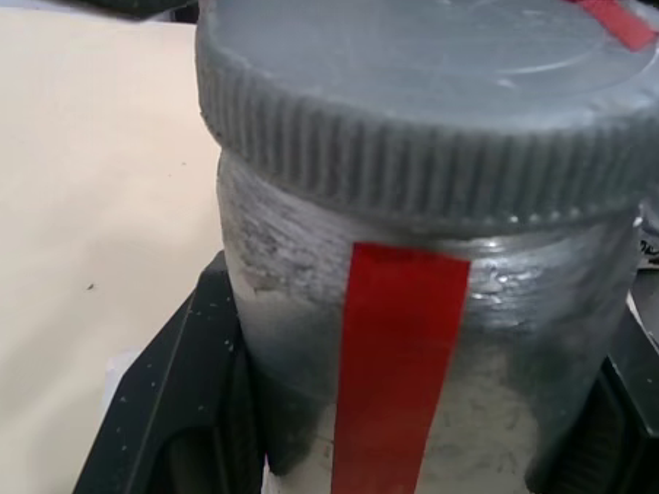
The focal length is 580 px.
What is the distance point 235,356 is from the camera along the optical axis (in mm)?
65

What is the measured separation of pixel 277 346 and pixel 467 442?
22 mm

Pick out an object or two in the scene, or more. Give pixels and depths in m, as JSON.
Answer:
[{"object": "jar", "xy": [423, 449], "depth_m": 0.061}]

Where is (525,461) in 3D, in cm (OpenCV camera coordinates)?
(2.2, 2.5, 6.6)

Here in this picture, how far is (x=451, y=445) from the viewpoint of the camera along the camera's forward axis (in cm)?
6.1

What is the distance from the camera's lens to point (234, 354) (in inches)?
2.57

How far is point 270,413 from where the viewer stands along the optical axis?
0.070 metres

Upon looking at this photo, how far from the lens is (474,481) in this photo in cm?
6.5

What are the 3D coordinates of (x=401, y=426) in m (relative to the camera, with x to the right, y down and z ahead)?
(0.007, 0.018, 0.060)

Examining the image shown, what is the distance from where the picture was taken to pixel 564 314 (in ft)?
0.182

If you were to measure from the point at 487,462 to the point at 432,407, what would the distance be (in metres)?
0.012

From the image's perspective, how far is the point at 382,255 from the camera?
52 mm

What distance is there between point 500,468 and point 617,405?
15mm

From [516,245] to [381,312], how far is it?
0.014 m

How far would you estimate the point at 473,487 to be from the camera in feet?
0.216
